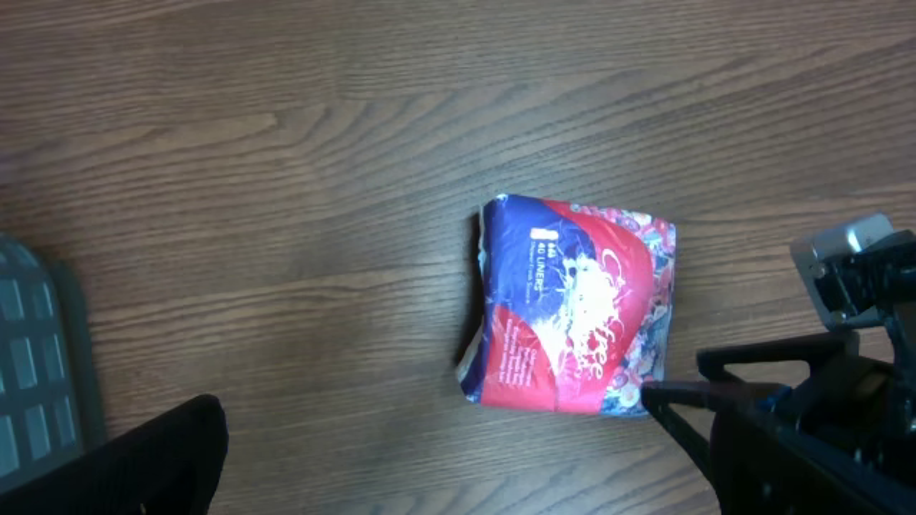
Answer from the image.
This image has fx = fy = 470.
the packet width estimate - 12.0 cm
